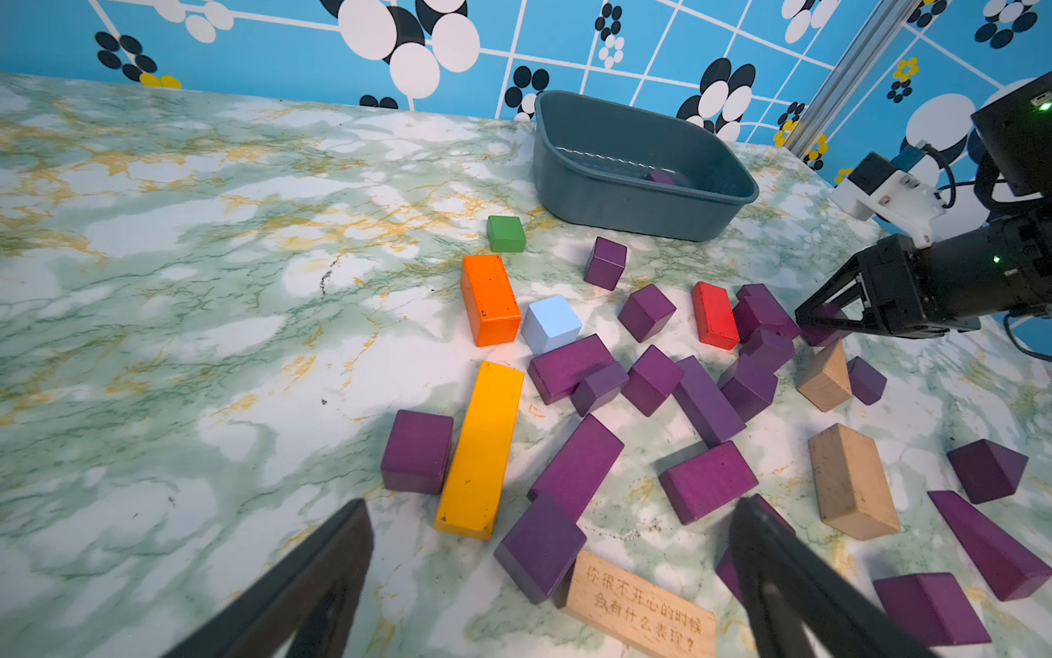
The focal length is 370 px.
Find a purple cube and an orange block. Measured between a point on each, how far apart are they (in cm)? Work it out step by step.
Purple cube: pixel (414, 460), depth ≈ 18.1 cm
Orange block: pixel (495, 316), depth ≈ 24.8 cm
Gap across the image ≈ 7.2 cm
Depth gap = 24.8 − 18.1 = 6.7 cm
Total distance = √(gap across the image² + depth gap²) = √(7.2² + 6.7²) = 9.8 cm
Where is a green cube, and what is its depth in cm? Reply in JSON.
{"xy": [506, 231], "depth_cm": 33.1}
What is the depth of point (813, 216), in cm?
55.4
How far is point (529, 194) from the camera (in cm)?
40.0
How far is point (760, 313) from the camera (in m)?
0.33
